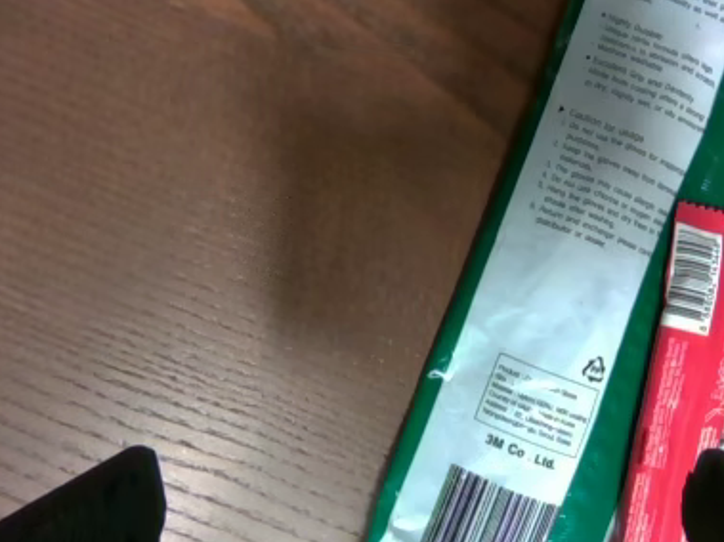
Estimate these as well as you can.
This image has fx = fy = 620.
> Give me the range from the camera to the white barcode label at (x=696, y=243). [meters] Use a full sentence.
The white barcode label at (x=696, y=243) lies at roughly 0.195 meters from the camera.
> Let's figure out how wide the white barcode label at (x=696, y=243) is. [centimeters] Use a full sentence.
Measured across, the white barcode label at (x=696, y=243) comes to 1.5 centimeters.
